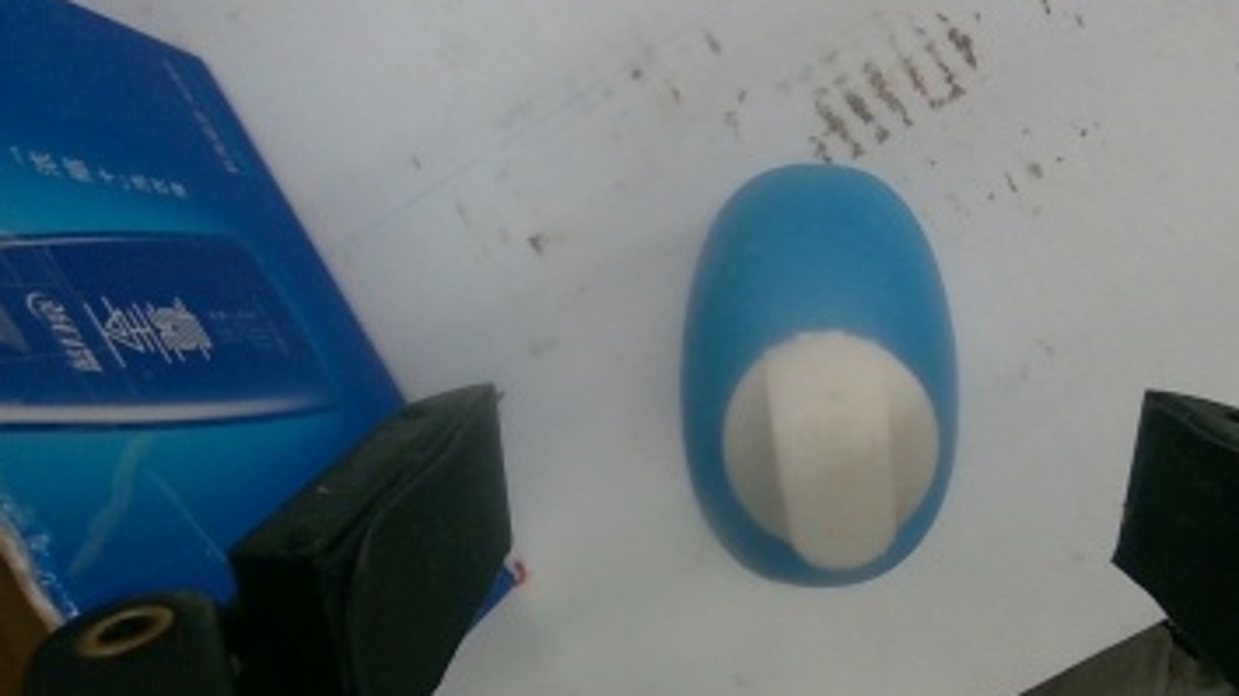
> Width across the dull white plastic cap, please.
1.3 in
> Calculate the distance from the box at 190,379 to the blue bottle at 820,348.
7.3 in
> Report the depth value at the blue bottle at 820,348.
4.5 in
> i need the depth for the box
8.1 in
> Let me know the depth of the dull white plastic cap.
4.3 in
